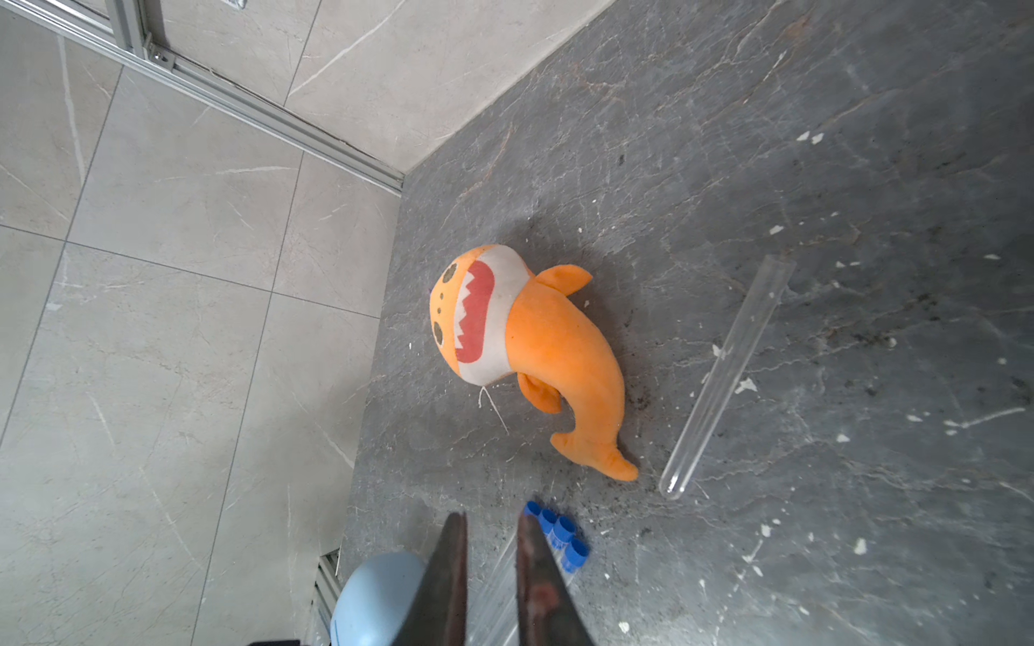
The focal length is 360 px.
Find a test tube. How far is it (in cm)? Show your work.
Location: (773, 274)
Edge pixels: (667, 498), (780, 260)
Apparent size = sqrt((780 - 667)^2 + (498 - 260)^2) = 263 px
True size ≈ 15.1 cm
Distance from the camera = focal length * true size / apparent size = 360 * 15.1 / 263 = 20.7 cm
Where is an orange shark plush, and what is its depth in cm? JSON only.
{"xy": [508, 326], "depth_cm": 28.1}
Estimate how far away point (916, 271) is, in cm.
17.0
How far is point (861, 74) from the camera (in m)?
0.199
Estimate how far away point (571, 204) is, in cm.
35.5
